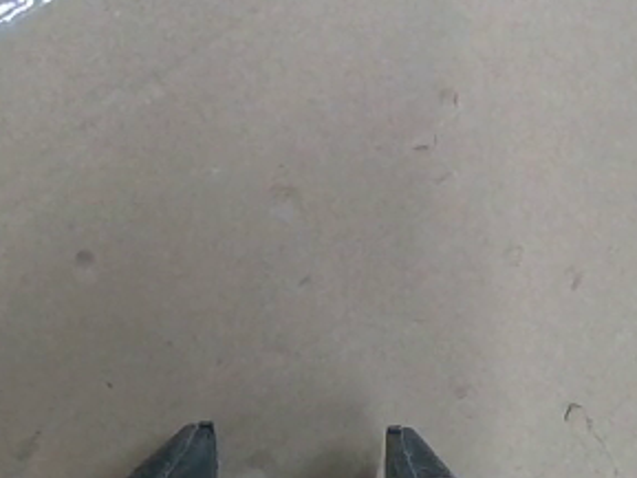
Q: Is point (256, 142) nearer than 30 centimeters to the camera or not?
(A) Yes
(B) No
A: A
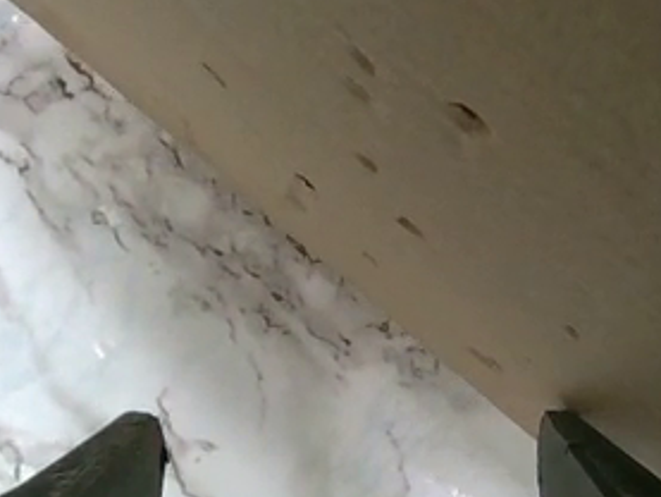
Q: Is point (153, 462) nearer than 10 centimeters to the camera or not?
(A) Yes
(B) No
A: B
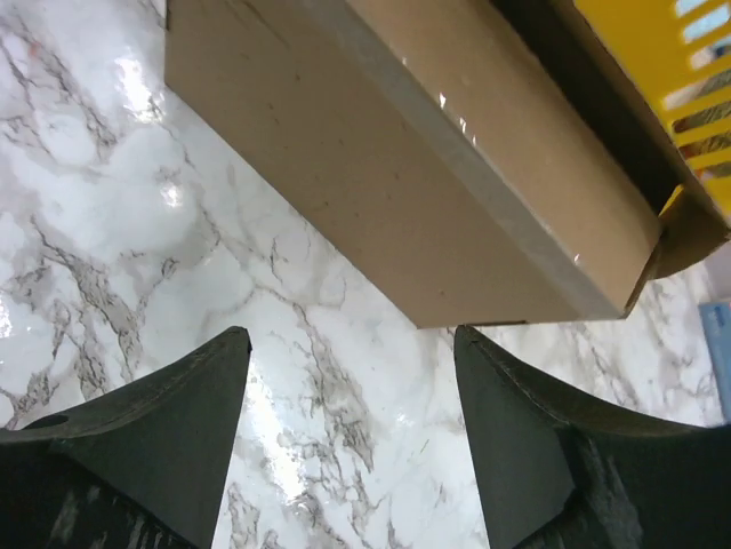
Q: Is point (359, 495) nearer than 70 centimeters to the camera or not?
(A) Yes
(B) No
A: A
